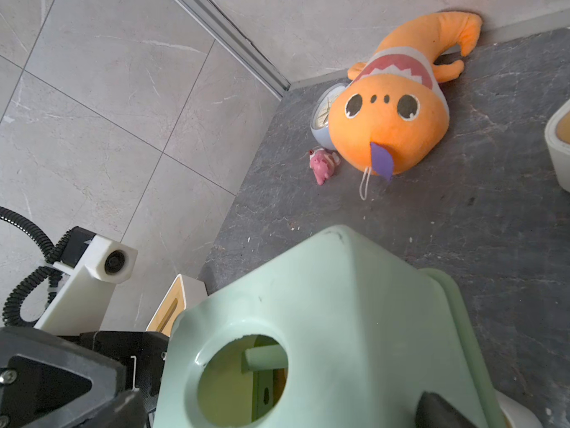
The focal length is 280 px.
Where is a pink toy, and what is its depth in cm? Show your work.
Position in the image: (325, 159)
Edges: (318, 147), (331, 175)
Span in the image = sqrt((331 - 318)**2 + (175 - 147)**2) = 31 px
True span ~ 4.7 cm
Depth = focal length * true span / span in the image = 280 * 4.7 / 31 = 42.5 cm
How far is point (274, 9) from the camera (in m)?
0.51
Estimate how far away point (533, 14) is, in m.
0.30
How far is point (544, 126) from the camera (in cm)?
25.1
